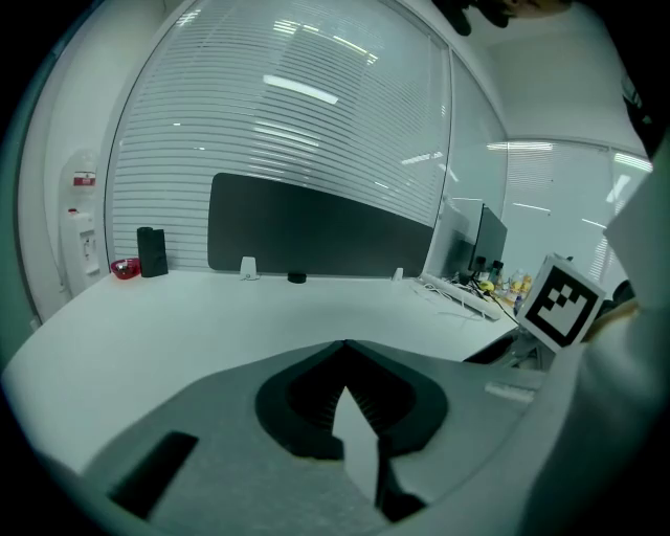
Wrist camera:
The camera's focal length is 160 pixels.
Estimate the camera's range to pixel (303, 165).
Approx. 37.8 centimetres

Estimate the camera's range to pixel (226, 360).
Approx. 16.2 centimetres

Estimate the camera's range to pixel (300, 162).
Approx. 37.3 centimetres

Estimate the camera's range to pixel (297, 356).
Approx. 8.2 centimetres

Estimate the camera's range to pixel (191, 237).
Approx. 31.5 centimetres

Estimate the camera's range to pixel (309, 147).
Approx. 36.6 centimetres

